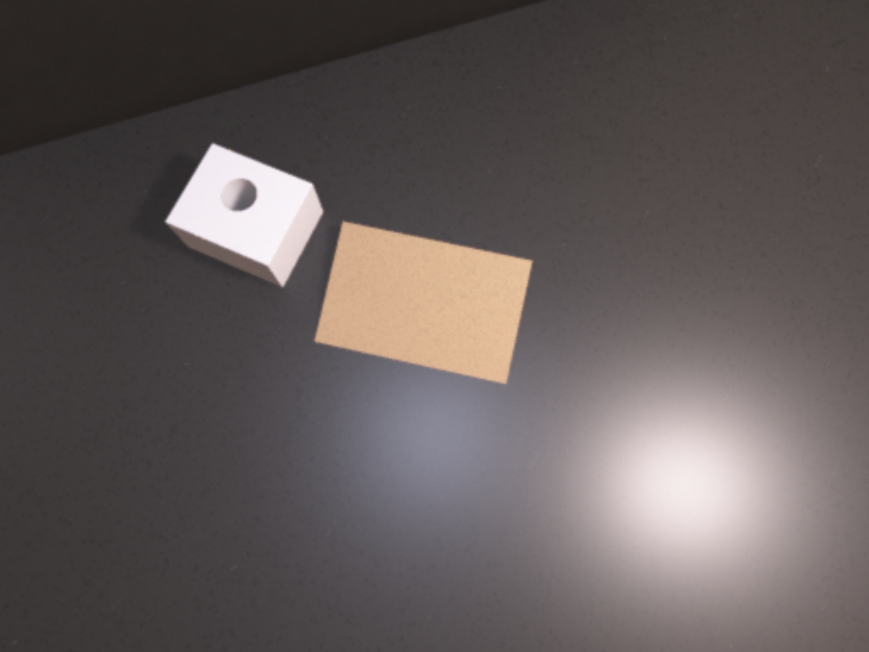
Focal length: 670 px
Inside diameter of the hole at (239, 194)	28 millimeters
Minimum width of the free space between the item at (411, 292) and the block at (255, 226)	26 millimeters
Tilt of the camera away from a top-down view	16 deg
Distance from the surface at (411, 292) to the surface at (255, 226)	129 millimeters
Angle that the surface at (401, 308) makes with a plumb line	79 deg
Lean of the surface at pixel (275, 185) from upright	90 deg
